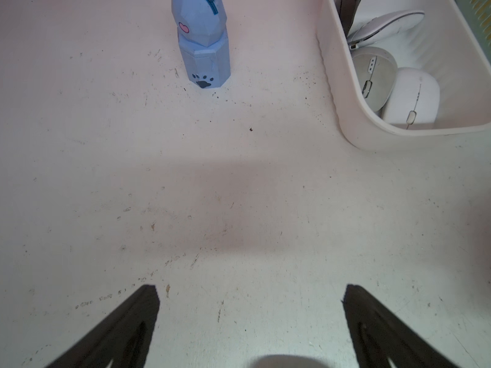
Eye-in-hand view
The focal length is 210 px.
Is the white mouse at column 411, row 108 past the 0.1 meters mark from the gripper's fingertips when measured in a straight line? yes
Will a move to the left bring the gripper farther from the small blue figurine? no
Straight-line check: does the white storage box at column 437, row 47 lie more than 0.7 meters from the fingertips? no
